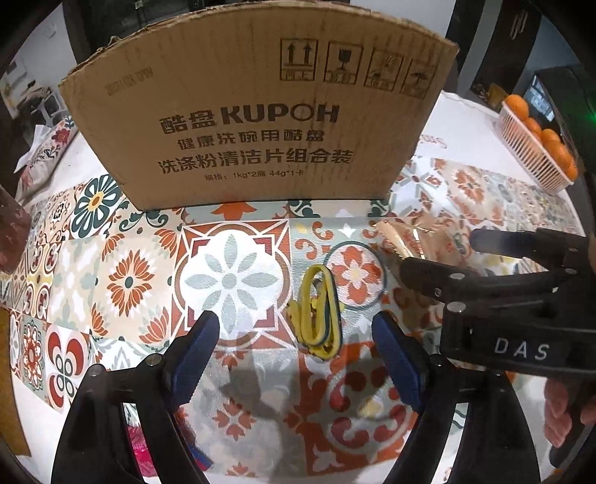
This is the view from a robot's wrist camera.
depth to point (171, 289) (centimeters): 15.5
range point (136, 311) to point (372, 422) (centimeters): 19.4
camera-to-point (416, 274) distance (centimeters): 11.2
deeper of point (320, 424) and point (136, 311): point (136, 311)
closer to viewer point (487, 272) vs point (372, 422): point (372, 422)
